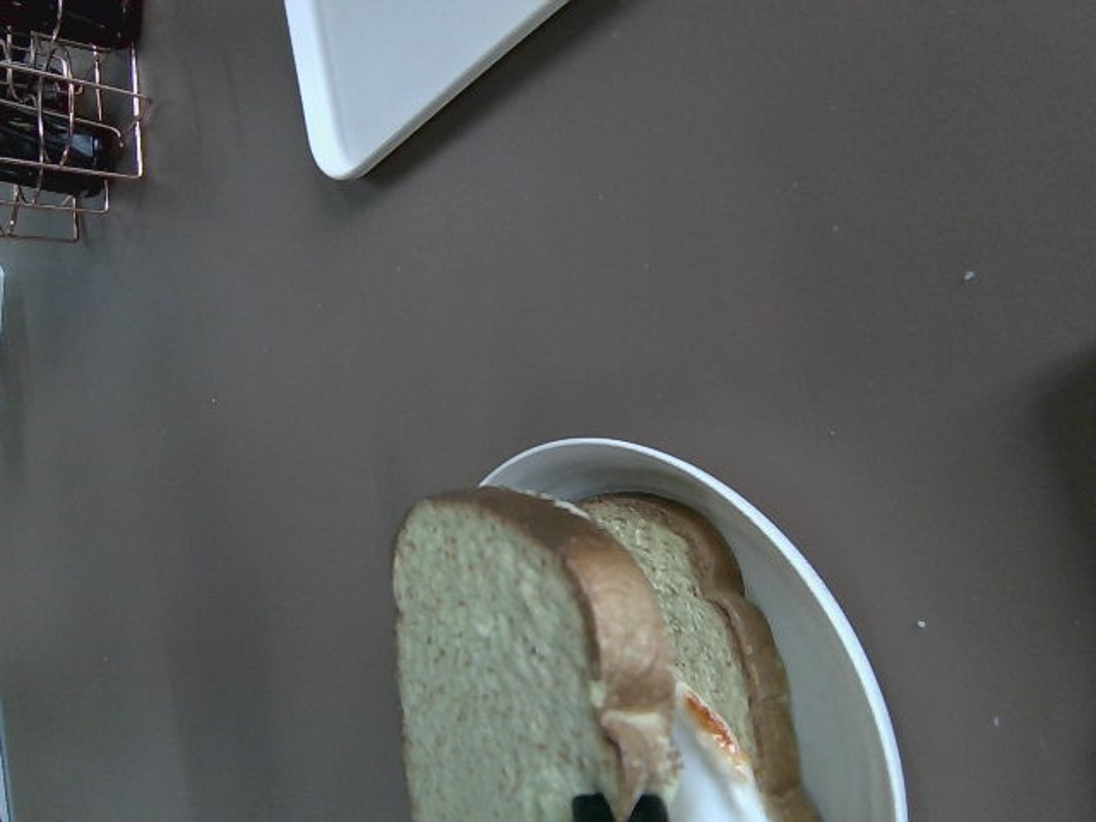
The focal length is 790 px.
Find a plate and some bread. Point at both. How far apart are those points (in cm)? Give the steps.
Plate: at (853, 780), depth ≈ 22.3 cm
Bread: at (725, 649), depth ≈ 24.0 cm
Gap across the image ≈ 4.5 cm
Depth gap = 24.0 - 22.3 = 1.7 cm
Straight-line distance = √(gap across the image² + depth gap²) = √(4.5² + 1.7²) = 4.8 cm
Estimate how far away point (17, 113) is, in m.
0.605
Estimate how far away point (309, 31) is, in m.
0.415
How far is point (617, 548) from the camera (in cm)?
13.4
